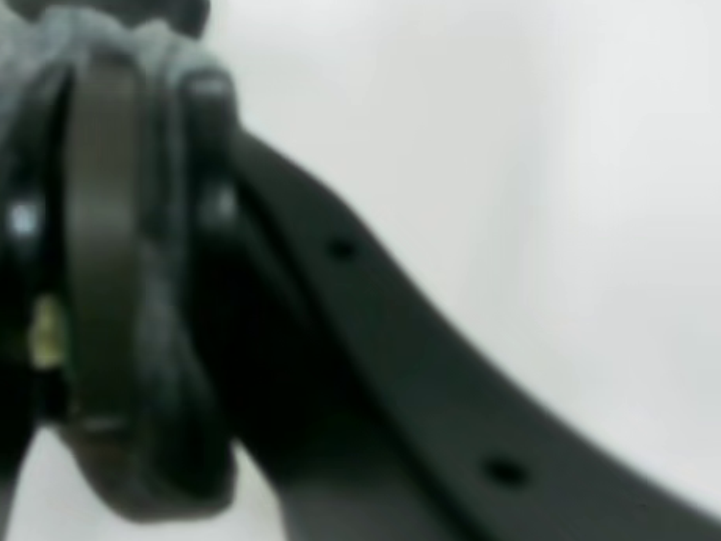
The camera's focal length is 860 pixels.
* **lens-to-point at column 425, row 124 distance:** 25.2 cm
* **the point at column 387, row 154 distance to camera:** 24.8 cm
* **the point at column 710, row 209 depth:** 25.9 cm
